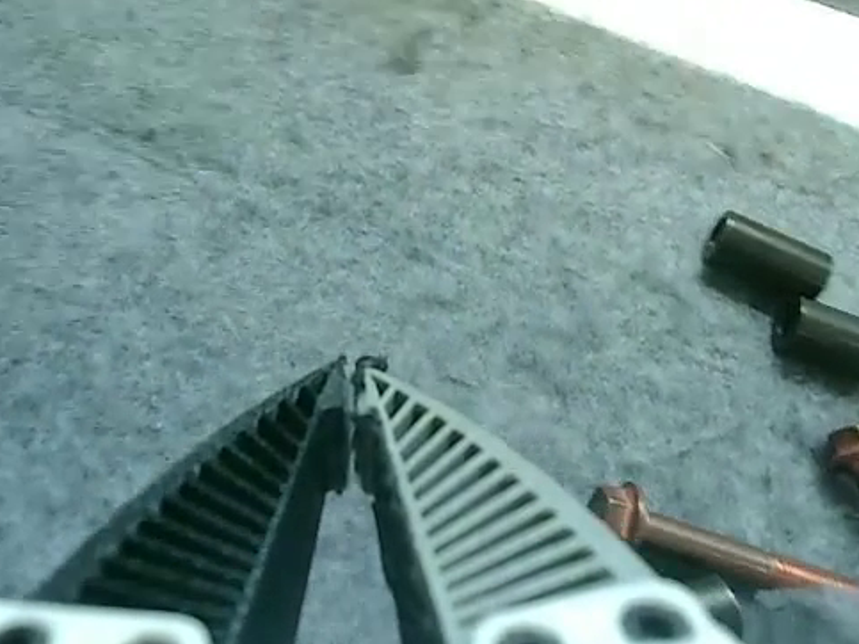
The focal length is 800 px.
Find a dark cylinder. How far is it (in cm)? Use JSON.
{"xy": [813, 331], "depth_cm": 23.7}
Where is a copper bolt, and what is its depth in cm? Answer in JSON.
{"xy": [616, 504], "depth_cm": 20.3}
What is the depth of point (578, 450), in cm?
22.3
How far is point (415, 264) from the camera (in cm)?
24.7
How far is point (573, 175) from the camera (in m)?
0.27
